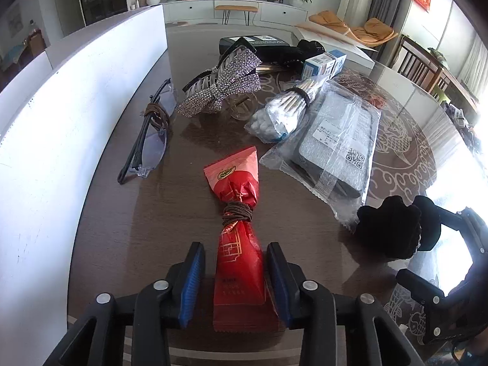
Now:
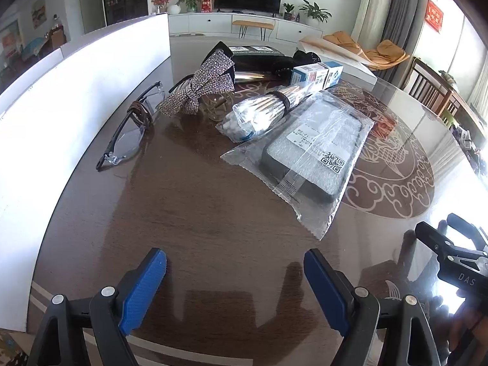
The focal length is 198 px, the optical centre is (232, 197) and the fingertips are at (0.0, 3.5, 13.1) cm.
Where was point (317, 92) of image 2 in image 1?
[325, 82]
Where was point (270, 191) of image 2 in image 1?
[309, 192]
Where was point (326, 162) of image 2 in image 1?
[350, 158]
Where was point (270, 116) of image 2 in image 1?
[297, 115]
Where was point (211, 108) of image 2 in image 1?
[232, 106]
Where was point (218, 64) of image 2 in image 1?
[244, 63]
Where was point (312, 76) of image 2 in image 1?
[323, 69]
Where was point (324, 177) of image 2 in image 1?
[351, 174]
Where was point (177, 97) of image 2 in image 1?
[201, 97]
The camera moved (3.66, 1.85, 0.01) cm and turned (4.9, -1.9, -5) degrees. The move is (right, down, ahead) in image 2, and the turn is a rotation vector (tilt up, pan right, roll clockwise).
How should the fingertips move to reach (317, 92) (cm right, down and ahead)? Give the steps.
Same point in image 1: (325, 82)
Lens distortion: too large to triangulate
Depth by eye: about 24.3 cm
Right of the camera: about 12.7 cm
Down from the camera: about -15.7 cm
From the fingertips = (right, down, depth) - fingertips = (12.7, -15.7, 24.3) - (0.0, 3.5, 13.1) = (12.7, -19.2, 11.2) cm
Between the fingers? no
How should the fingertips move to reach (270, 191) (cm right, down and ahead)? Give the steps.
Same point in image 1: (309, 192)
Lens distortion: too large to triangulate
Depth by eye: about 15.3 cm
Right of the camera = (x - centre x) * depth / focal length = (270 - 232) * 15.3 / 198 = 2.9 cm
Down from the camera = (y - centre y) * depth / focal length = (191 - 197) * 15.3 / 198 = -0.5 cm
From the fingertips = (right, down, depth) - fingertips = (2.9, -0.5, 15.3) - (0.0, 3.5, 13.1) = (2.9, -4.0, 2.2) cm
Between the fingers? no
